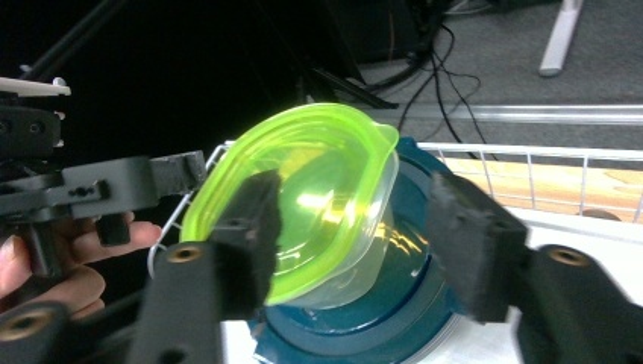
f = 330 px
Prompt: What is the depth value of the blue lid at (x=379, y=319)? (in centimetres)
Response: roughly 16.6 cm

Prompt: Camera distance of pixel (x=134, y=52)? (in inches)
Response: roughly 40.0 in

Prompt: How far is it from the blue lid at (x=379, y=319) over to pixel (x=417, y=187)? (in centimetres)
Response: roughly 7.6 cm

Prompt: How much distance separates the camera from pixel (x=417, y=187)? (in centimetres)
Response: roughly 19.3 cm

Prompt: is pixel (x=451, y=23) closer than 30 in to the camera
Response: no

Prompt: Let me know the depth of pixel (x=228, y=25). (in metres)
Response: roughly 1.287 m

